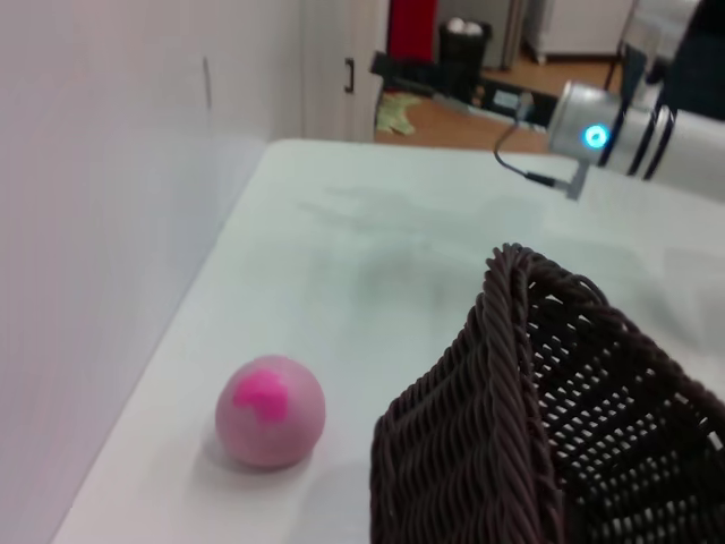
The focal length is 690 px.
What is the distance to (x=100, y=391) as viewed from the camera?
41.5 cm

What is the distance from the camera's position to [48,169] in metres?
0.34

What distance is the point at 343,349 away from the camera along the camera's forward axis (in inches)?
20.64

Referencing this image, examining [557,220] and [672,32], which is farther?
[557,220]

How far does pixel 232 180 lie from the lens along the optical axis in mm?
664

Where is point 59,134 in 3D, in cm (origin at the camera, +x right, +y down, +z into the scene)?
(-14.5, -6.9, 34.2)

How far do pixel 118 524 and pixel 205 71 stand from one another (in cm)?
34.5

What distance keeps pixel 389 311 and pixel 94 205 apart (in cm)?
26.0

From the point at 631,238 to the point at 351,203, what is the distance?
278 mm

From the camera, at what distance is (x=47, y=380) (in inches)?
13.76

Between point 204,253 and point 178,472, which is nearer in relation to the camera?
point 178,472

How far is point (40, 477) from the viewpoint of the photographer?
13.89 inches

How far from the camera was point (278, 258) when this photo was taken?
0.62 m

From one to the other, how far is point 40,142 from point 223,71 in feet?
1.00

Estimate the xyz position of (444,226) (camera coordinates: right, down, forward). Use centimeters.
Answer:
(8.9, -4.9, 68.5)

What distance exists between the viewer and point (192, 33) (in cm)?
52.0

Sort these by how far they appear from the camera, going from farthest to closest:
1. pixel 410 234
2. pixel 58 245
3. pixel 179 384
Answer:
pixel 410 234, pixel 179 384, pixel 58 245

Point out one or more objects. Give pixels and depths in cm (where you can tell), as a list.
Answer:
- table (374, 248): 64.7 cm
- basket (510, 430)
